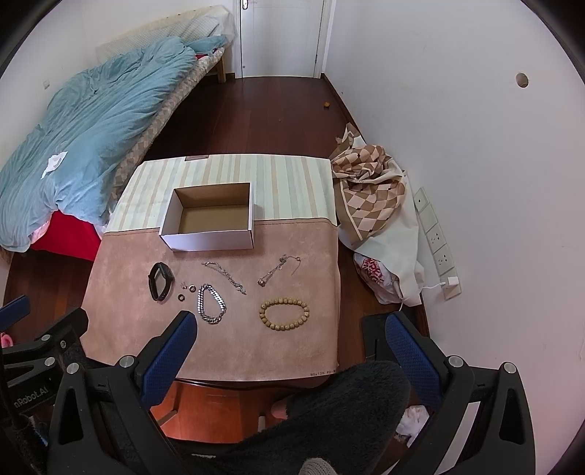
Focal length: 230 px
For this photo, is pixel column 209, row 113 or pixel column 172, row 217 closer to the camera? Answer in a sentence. From the camera's viewpoint, the closer of pixel column 209, row 113 and pixel column 172, row 217 is pixel column 172, row 217.
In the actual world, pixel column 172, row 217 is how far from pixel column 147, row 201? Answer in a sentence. In the real scene, pixel column 172, row 217 and pixel column 147, row 201 are separated by 15.5 cm, point to point.
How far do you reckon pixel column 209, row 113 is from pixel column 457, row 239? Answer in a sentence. A string stretched from pixel column 209, row 113 to pixel column 457, row 239 would measure 184.0 cm.
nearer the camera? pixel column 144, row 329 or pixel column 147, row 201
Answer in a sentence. Measured from the camera, the closer of pixel column 144, row 329 and pixel column 147, row 201 is pixel column 144, row 329.
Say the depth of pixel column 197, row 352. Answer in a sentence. Along the camera's viewing axis, pixel column 197, row 352 is 35.1 cm out.
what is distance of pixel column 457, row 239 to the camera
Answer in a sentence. The photo places pixel column 457, row 239 at a depth of 60.1 cm.
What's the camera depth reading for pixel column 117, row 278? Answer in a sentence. In this image, the depth of pixel column 117, row 278 is roughly 39.8 cm.
